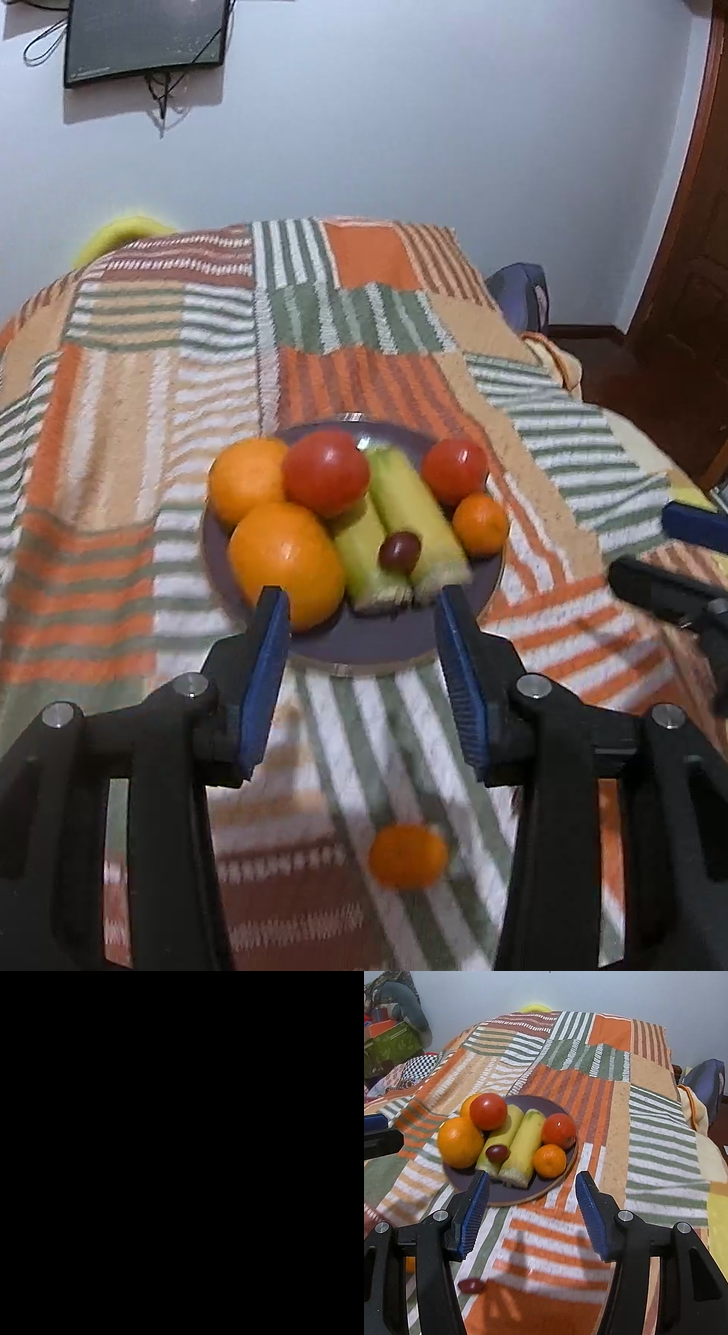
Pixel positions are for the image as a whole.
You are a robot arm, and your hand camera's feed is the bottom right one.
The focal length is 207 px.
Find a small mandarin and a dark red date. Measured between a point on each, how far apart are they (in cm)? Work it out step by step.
Small mandarin: pixel (549, 1161), depth ≈ 22.2 cm
Dark red date: pixel (498, 1152), depth ≈ 23.1 cm
Offset in the image plane ≈ 5.8 cm
Depth offset = 23.1 − 22.2 = 0.9 cm
Distance = √(offset in the image plane² + depth offset²) = √(5.8² + 0.9²) = 5.9 cm
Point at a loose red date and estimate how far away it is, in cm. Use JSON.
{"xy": [471, 1285], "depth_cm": 14.4}
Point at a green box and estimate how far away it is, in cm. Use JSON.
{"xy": [388, 1048], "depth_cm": 112.5}
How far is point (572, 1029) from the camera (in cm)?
51.4
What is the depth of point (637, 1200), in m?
0.200
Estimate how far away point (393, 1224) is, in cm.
20.3
